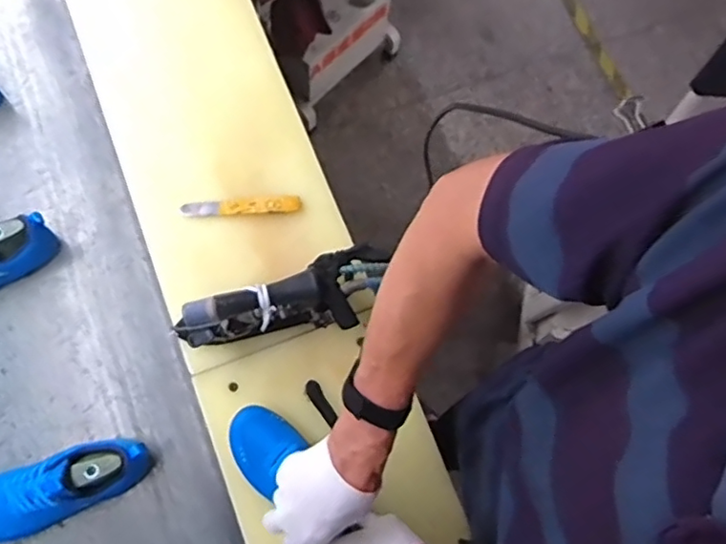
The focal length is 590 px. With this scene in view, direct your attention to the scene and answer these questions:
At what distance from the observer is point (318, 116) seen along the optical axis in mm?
1608

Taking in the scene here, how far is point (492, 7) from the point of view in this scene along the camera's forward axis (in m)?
1.924

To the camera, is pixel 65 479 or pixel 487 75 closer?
pixel 65 479

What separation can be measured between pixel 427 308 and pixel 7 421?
64.0 centimetres

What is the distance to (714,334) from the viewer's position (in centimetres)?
23.1

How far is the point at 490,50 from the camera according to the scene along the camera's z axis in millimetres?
1936

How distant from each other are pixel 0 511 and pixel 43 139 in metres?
0.525

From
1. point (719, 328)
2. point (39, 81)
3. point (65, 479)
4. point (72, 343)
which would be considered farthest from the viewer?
point (39, 81)

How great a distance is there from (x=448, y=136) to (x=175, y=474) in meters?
1.323

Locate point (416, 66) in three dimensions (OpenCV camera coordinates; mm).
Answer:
(164, -624, 1786)

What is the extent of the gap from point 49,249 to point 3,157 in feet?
0.551

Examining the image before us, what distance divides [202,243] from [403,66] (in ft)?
3.910

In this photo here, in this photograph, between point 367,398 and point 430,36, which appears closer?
point 367,398

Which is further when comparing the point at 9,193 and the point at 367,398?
the point at 9,193

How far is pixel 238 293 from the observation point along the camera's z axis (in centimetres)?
69.7

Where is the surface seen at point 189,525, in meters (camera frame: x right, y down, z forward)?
(-0.225, 0.329, 0.765)

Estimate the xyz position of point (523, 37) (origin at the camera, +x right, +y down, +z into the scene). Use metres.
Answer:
(0.518, -0.755, 1.899)

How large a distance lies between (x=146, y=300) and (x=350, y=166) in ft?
3.040

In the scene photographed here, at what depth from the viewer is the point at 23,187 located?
0.863m

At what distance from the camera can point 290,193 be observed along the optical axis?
85.0 cm

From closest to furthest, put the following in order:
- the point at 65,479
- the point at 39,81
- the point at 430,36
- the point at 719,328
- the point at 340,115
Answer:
the point at 719,328
the point at 65,479
the point at 39,81
the point at 340,115
the point at 430,36

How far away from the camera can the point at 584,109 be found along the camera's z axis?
1858mm

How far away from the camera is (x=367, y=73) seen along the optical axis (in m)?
1.832
